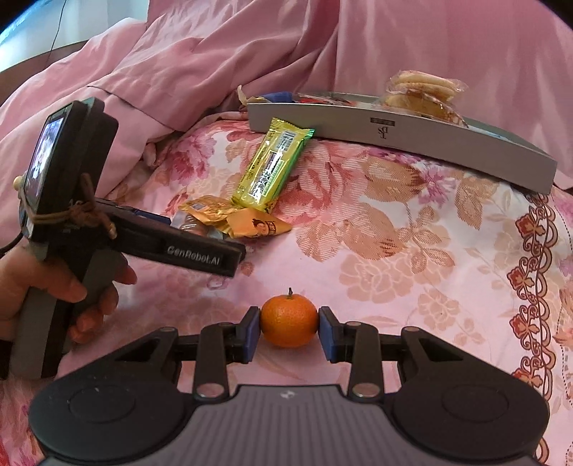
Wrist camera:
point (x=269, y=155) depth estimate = 26.6cm
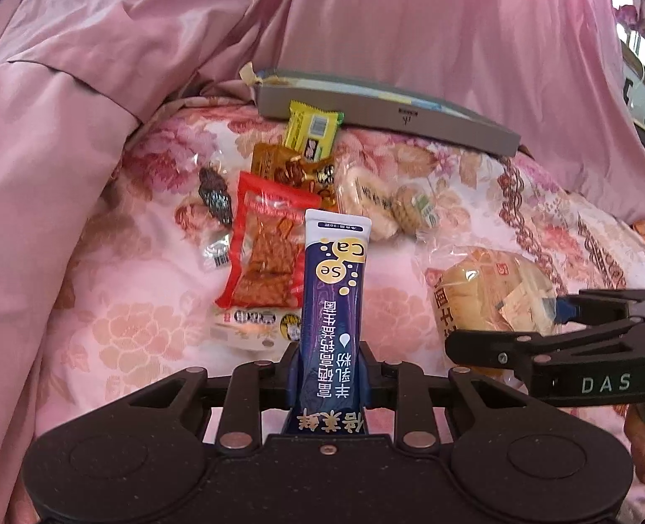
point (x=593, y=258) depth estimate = 35.2cm
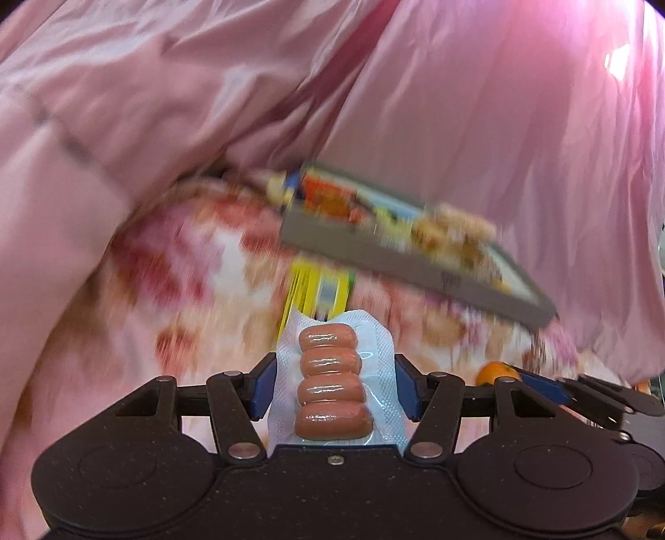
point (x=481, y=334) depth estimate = 30.9cm
